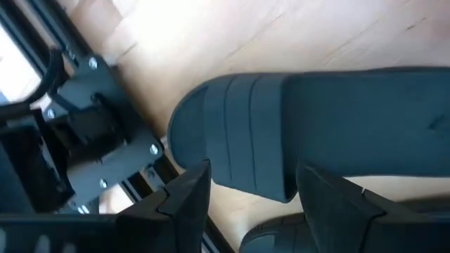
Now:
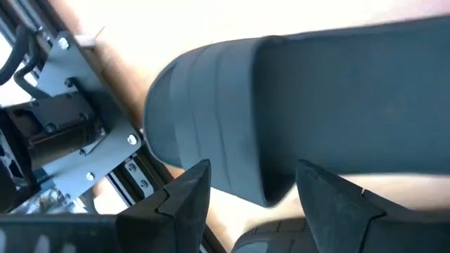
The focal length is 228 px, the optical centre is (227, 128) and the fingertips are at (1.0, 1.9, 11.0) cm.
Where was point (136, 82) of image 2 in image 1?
[156, 97]
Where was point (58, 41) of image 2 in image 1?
[86, 61]
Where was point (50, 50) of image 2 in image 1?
[77, 68]
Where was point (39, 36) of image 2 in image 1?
[64, 54]
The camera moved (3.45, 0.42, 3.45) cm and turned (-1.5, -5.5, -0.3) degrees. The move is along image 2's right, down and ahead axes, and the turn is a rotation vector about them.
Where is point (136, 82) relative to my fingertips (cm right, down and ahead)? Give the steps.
Same point in image 1: (156, 97)
Lens distortion: small
Without the rotation = (156, 97) rotated by (1.5, 5.5, 0.3) degrees = (179, 91)
Shift in x = 179 - 136 = 43 px
Pixels from centre = 179 - 227 = -48 px
Depth = (focal length × move right - pixels from centre × move ahead) / shift = (228 × 3.45 - (-48) × 3.45) / 43 = (786.6 - (-165.6)) / 43 = 952.2 / 43 = 22.1 cm
Right of the camera = (x - centre x) × depth / focal length = (136 - 227) × 22.1 / 228 = -8.8 cm
Down from the camera = (y - centre y) × depth / focal length = (82 - 128) × 22.1 / 228 = -4.5 cm
Offset = (right, down, depth) - fingertips = (-8.8, -4.5, 22.1) - (1.0, 1.9, 11.0) = (-9.8, -6.4, 11.1) cm
Between the fingers? no
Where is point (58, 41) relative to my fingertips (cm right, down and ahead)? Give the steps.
Same point in image 1: (86, 61)
Lens distortion: small
Without the rotation = (86, 61) rotated by (1.5, 5.5, 0.3) degrees = (114, 57)
Shift in x = 114 - 58 = 56 px
Pixels from centre = 114 - 227 = -113 px
Depth = (focal length × move right - pixels from centre × move ahead) / shift = (228 × 3.45 - (-113) × 3.45) / 56 = (786.6 - (-389.85)) / 56 = 1176.45 / 56 = 21.0 cm
Right of the camera ≈ -15.8 cm
Down from the camera ≈ -8.2 cm
Offset = (right, down, depth) - fingertips = (-15.8, -8.2, 21.0) - (1.0, 1.9, 11.0) = (-16.8, -10.1, 10.0) cm
Between the fingers? no
